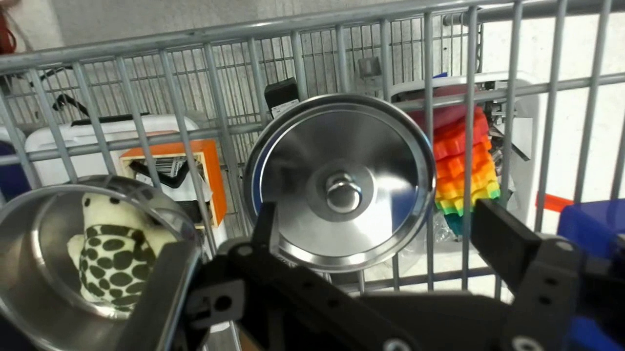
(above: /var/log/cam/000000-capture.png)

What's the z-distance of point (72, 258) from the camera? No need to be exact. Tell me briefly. Close to 18 centimetres.
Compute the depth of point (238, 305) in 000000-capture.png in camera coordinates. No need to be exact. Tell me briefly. I'd estimate 11 centimetres.
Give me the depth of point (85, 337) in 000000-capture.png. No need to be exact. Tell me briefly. About 18 centimetres from the camera.
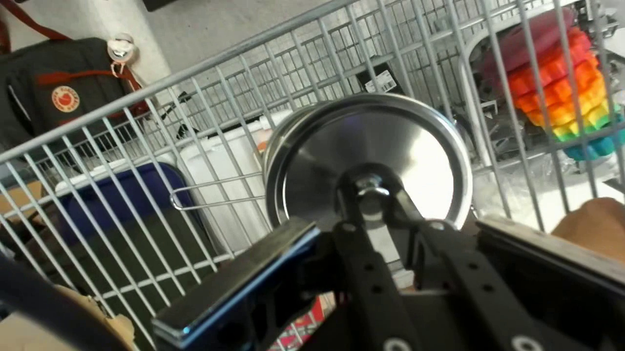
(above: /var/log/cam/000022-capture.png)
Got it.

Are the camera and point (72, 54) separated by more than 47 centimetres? yes
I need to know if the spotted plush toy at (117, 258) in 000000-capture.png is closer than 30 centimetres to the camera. yes
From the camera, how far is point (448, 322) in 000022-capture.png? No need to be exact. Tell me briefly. Approximately 9 centimetres.
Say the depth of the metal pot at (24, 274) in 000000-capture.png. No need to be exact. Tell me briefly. I'd estimate 18 centimetres.
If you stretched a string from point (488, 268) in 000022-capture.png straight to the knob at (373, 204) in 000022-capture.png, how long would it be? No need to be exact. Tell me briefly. About 7 centimetres.
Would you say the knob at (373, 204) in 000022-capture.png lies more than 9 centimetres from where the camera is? yes
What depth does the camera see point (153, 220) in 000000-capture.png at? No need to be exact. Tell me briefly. 17 centimetres from the camera.
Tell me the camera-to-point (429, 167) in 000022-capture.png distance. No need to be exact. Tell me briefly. Point (429, 167) in 000022-capture.png sits about 19 centimetres away.
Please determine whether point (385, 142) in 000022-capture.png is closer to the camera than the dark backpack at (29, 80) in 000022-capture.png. yes
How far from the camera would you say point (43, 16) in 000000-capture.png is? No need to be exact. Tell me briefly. Approximately 78 centimetres.
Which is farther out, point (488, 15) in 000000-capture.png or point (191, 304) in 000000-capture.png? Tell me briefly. Point (488, 15) in 000000-capture.png is farther.
